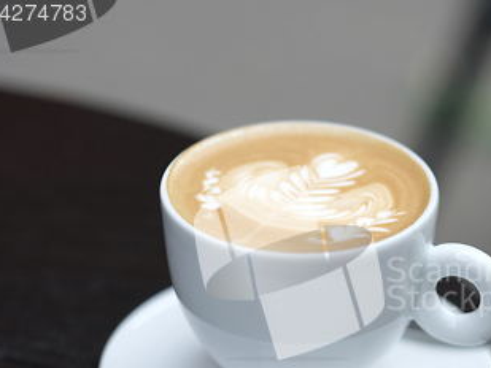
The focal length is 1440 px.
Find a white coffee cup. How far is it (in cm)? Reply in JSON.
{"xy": [329, 302], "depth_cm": 48.9}
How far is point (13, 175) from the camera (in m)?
0.662
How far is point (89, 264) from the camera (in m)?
0.607
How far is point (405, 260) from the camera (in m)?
0.498
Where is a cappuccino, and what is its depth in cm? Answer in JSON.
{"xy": [297, 186], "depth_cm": 53.1}
